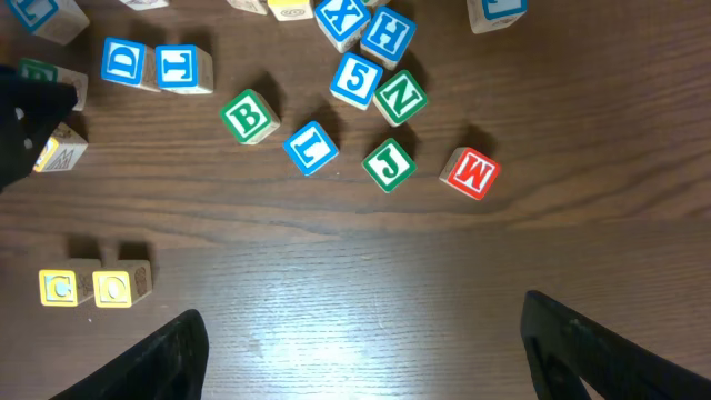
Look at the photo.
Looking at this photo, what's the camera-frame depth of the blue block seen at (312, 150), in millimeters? 267 millimeters
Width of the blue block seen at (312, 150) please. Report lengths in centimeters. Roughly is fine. 3 centimeters
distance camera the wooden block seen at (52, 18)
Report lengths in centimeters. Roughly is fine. 26 centimeters
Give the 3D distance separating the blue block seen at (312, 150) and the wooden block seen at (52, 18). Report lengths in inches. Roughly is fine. 8 inches
